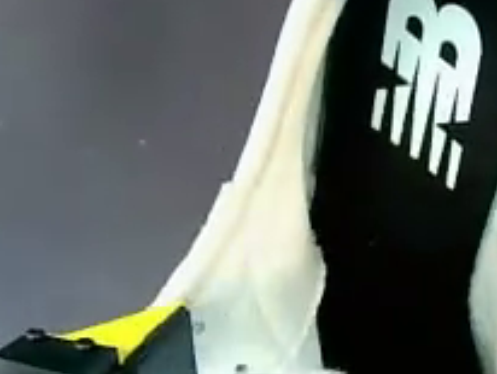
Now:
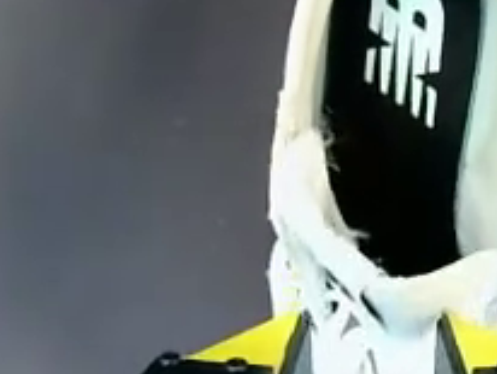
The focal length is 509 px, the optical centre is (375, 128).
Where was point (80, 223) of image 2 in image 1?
[54, 220]
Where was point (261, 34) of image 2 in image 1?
[251, 23]
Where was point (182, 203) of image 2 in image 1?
[161, 208]
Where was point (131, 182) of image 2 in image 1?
[106, 181]
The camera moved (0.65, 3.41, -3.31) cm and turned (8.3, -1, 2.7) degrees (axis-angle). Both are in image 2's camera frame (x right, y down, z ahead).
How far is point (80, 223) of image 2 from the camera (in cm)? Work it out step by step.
Match in image 1: (54, 220)
Lens distortion: too large to triangulate
Estimated depth: about 25.2 cm
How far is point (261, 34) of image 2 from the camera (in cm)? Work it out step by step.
Match in image 1: (251, 23)
Lens distortion: small
Corrected for the turn = (251, 23) rotated by (-8.3, 1, -2.7) degrees = (260, 104)
Shift in y = 104 - 34 = 70 px
Pixels from centre = 104 - 128 = -24 px
Depth = (focal length * move down - pixels from centre * move ahead) / shift = (509 * 3.41 - (-24) * (-3.31)) / 70 = (1735.69 - 79.44) / 70 = 1656.25 / 70 = 23.7 cm
